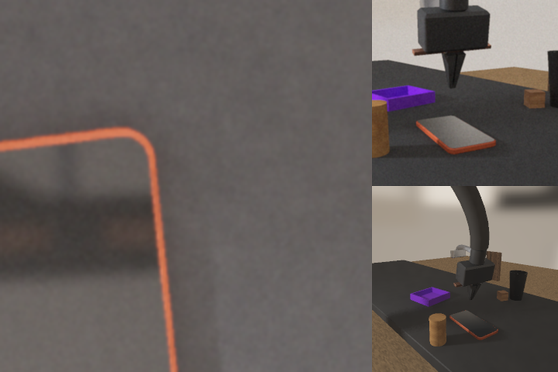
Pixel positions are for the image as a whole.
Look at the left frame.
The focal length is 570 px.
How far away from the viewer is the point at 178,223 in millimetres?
191

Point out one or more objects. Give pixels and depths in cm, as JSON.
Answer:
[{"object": "phone", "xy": [53, 315], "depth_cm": 18.0}]

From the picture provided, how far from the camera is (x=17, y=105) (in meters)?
0.173

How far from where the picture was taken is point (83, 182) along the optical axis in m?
0.174

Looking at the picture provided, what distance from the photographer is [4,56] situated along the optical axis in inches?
6.66

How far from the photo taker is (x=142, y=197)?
0.179m

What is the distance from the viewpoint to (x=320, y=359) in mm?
211
